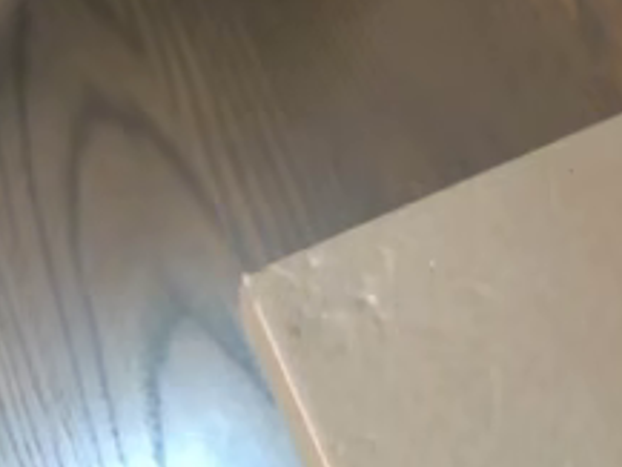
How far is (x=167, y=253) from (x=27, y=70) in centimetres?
12.9

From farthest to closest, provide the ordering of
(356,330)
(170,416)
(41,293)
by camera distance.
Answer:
(41,293), (170,416), (356,330)

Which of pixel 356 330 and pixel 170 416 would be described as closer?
pixel 356 330

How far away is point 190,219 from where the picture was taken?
43.4cm

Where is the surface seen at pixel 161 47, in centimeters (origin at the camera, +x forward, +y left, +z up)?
(46.4, 7.2, 9.1)

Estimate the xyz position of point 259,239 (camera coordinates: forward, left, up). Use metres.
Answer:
(0.422, 0.022, -0.003)

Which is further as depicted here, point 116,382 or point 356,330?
point 116,382

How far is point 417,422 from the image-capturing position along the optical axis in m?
0.26

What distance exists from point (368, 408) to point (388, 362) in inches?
0.57

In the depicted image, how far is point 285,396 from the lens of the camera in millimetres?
271

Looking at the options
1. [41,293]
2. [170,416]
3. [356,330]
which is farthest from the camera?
[41,293]

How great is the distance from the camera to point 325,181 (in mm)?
421

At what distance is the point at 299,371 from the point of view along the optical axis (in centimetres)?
26.4

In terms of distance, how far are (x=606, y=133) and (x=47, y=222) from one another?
0.28 m

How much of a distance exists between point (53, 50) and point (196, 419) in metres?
0.20

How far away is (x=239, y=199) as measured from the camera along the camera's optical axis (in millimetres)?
430

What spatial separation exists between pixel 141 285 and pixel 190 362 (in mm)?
44

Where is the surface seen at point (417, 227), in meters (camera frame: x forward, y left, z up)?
(0.280, -0.032, 0.002)

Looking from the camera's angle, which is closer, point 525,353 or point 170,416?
point 525,353

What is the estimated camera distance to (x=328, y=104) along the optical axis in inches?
16.93

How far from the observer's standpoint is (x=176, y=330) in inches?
16.60

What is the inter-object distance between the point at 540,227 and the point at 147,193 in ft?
0.72

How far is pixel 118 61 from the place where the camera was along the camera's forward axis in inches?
18.42
